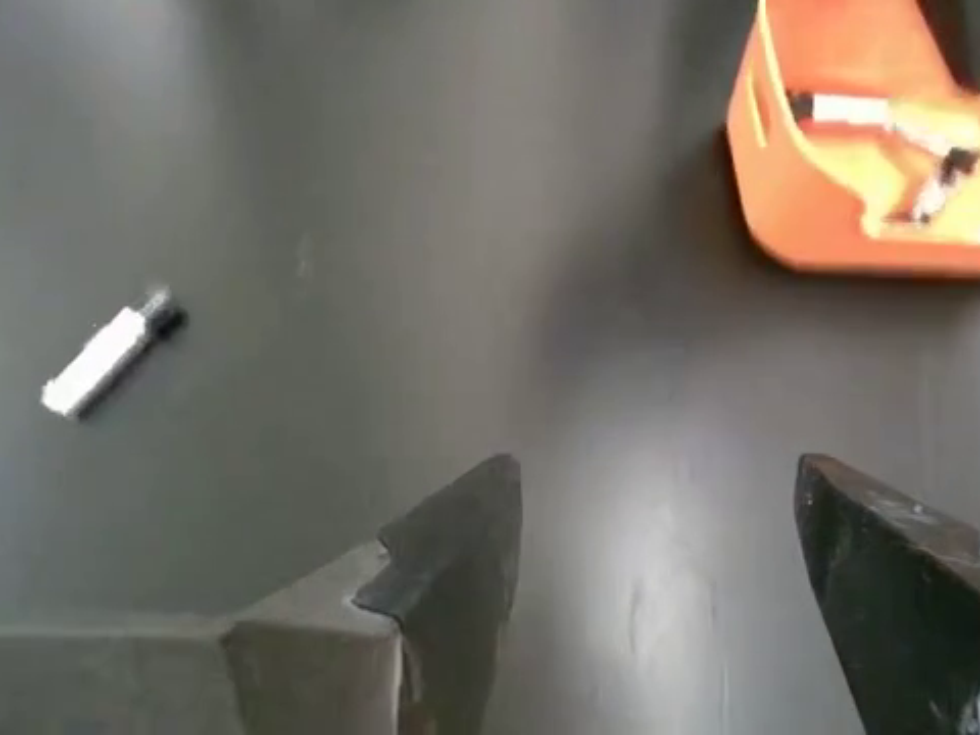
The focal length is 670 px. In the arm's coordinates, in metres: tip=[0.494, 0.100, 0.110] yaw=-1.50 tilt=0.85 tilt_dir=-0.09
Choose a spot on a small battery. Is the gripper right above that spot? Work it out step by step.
Small battery: pixel (143, 323)
Where the gripper would land: (561, 589)
Offset right in the image ≈ -0.135 m
Offset up in the image ≈ 0.075 m
Image right, in the arm's axes = (cos(yaw), sin(yaw)) = (cos(-1.50), sin(-1.50)) = (0.071, -0.997)
Image up, in the arm's axes = (-sin(yaw), cos(yaw)) = (0.997, 0.071)
Move = offset right * image right + offset up * image up = -0.135 * (0.071, -0.997) + 0.075 * (0.997, 0.071) = (0.065, 0.140) m
New position = tip + move = (0.494, 0.100) + (0.065, 0.140) = (0.559, 0.240) m
Length of the move = sqrt(0.065^2 + 0.140^2) = 0.154 m
Lined up (within 0.02 m)? 0.154 >= 0.02, so no
